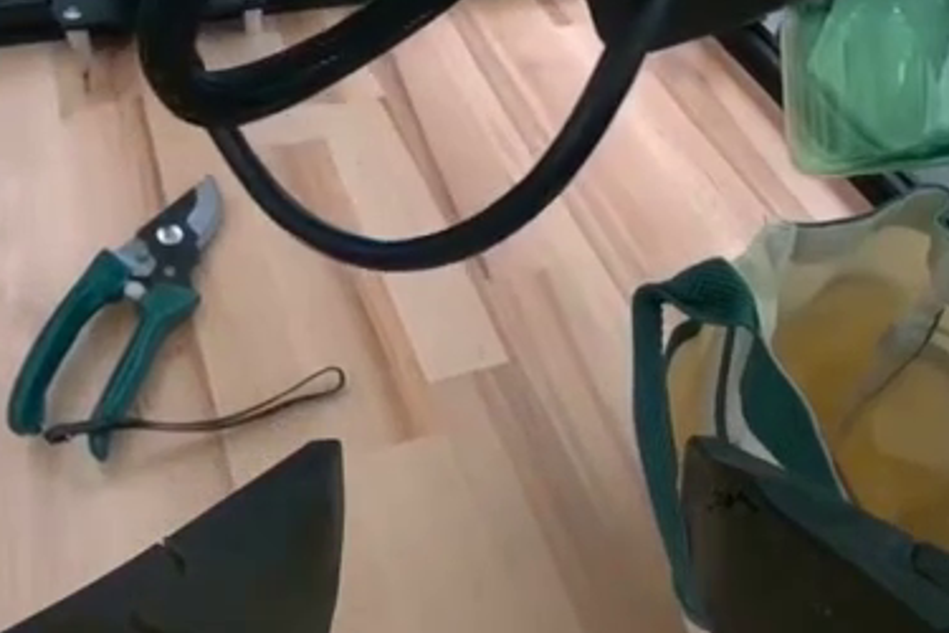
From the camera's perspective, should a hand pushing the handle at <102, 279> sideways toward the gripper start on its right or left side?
left
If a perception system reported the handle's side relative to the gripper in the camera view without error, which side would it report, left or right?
left
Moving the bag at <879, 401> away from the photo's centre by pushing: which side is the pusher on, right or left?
left
